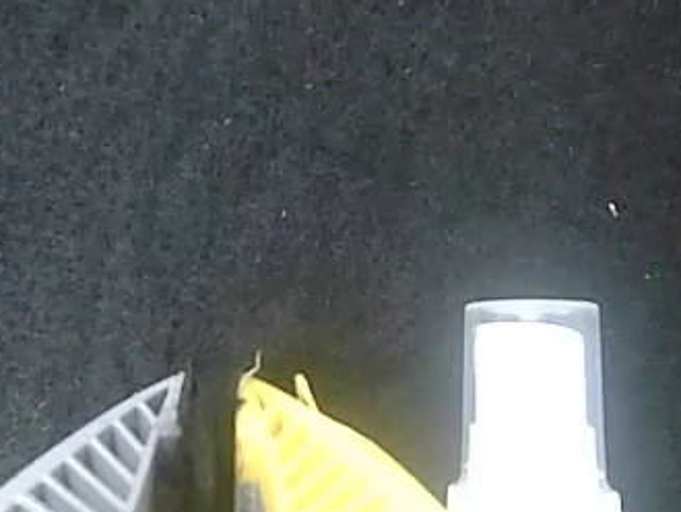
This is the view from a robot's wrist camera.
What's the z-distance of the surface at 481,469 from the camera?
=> About 13.3 cm.
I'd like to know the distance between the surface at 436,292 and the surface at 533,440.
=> That's roughly 2.5 cm.
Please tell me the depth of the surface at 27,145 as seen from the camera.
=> 13.7 cm from the camera.
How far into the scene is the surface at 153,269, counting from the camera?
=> 13.7 cm, roughly.
